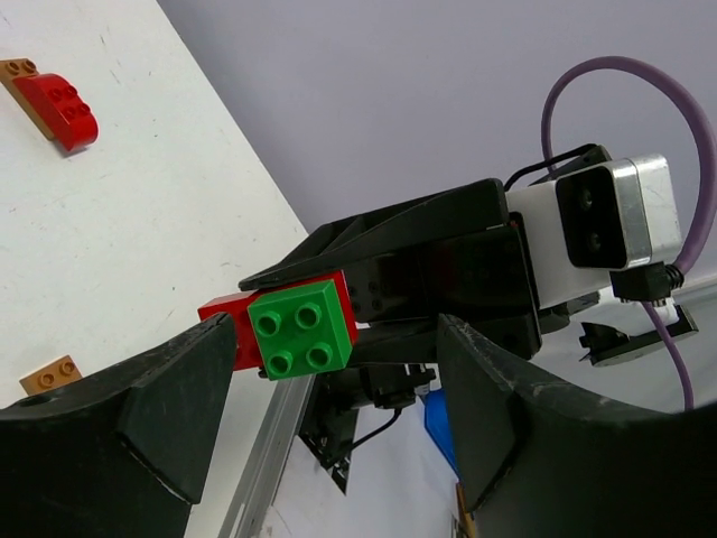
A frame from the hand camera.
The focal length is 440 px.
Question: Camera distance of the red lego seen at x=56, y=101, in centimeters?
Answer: 35.4 centimeters.

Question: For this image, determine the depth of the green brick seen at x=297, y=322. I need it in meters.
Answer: 0.161 meters.

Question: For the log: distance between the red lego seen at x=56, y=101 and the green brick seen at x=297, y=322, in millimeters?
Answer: 333 millimeters.

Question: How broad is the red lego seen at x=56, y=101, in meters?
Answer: 0.035 meters.

